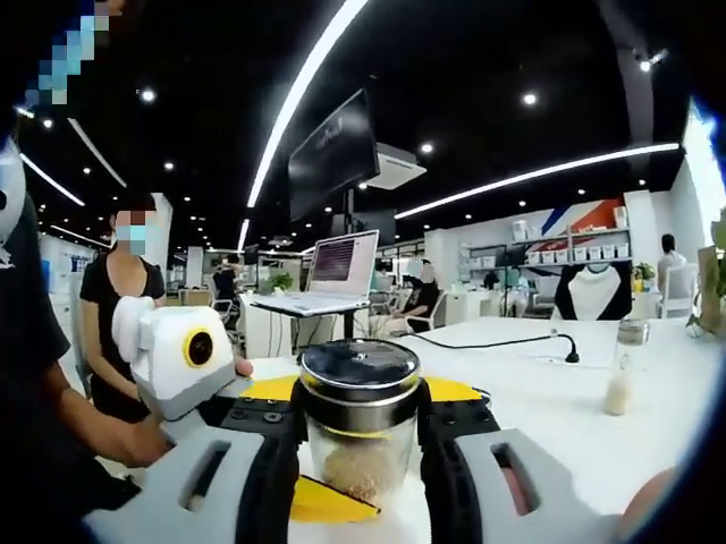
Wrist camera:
From this vantage point, how far off is the bottle at (361,425) (centimetres)? Number only.
7.6

How much further from the camera does the surface at (168,167) appear to be than the surface at (320,438) (centimetres)? Number only.
272.5

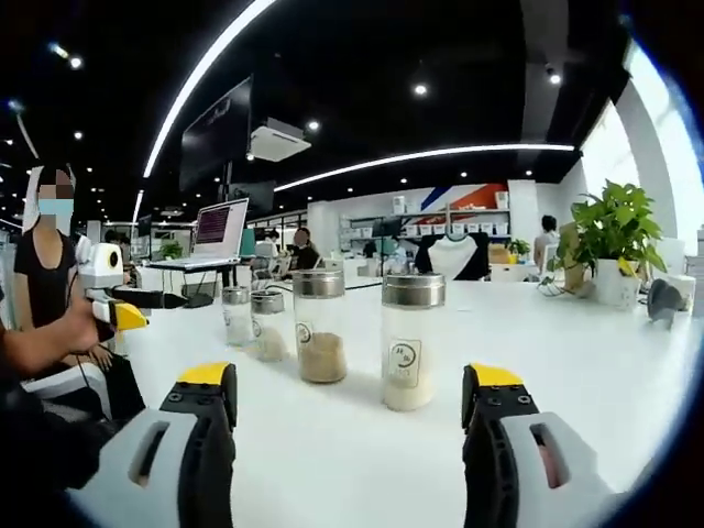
From this vantage point, how far off is the surface at (364,426) (centimetres)? Number only.
15.3

How much further from the camera does the surface at (167,169) appear to be than the surface at (233,152) (centimetres)? Number only.
268.6

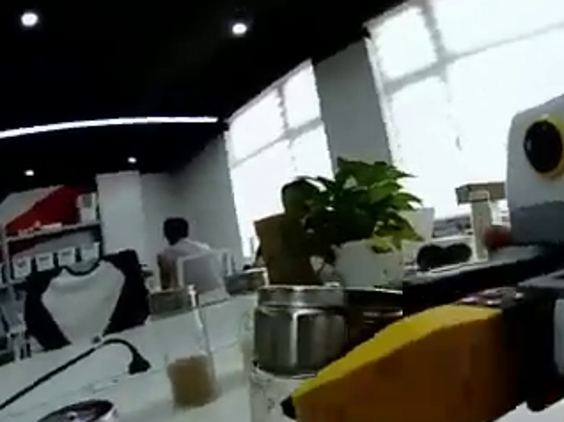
From this vantage point, how far off is the surface at (538,61) (centimetres)? Number only.
180.4

How much further from the camera does the surface at (61,194) appear to be than the surface at (289,112) (centimetres)? Number only.
85.5

